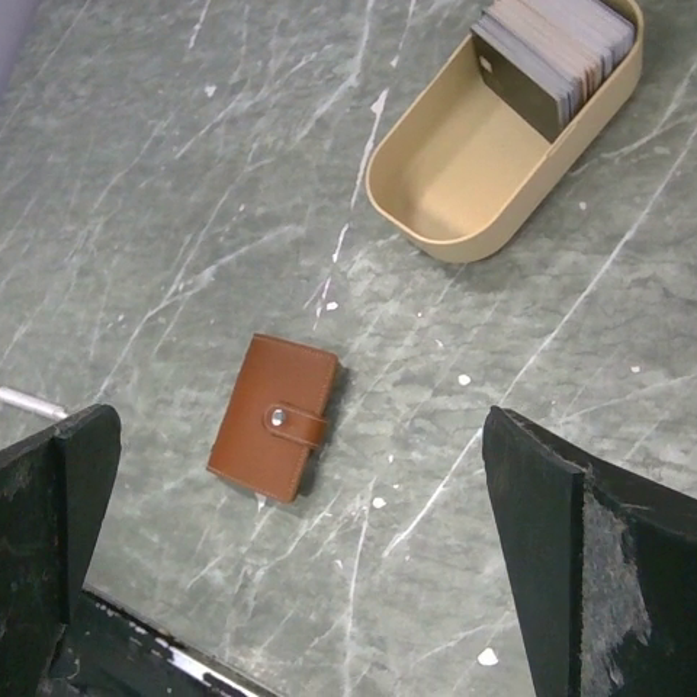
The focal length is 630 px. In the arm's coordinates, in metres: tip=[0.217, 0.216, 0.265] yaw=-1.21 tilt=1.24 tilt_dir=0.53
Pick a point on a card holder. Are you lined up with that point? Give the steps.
Card holder: at (272, 431)
Where the gripper would land if lowered straight down: (513, 504)
Offset right in the picture ≈ -0.151 m
Offset up in the picture ≈ 0.053 m
Picture right, in the arm's axes = (cos(yaw), sin(yaw)) = (cos(-1.21), sin(-1.21)) = (0.353, -0.936)
Picture up, in the arm's axes = (-sin(yaw), cos(yaw)) = (0.936, 0.353)
Move = offset right * picture right + offset up * picture up = -0.151 * (0.353, -0.936) + 0.053 * (0.936, 0.353) = (-0.004, 0.160) m
Goal = tip + move = (0.217, 0.216) + (-0.004, 0.160) = (0.213, 0.376) m
Length of the move = sqrt((-0.004)^2 + 0.160^2) = 0.160 m
Lined up (within 0.02 m)? 0.160 >= 0.02, so no
